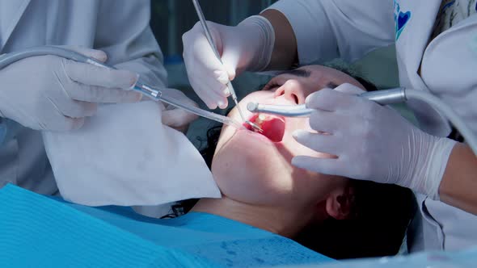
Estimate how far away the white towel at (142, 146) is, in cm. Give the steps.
Edges: (51, 167), (197, 148)
Actual size: about 14.9 cm
Size in the image = sqrt((197 - 51)^2 + (167 - 148)^2) = 147 px
Focal length: about 960 px
Distance = focal length * actual size / size in the image = 960 * 14.9 / 147 = 97.3 cm
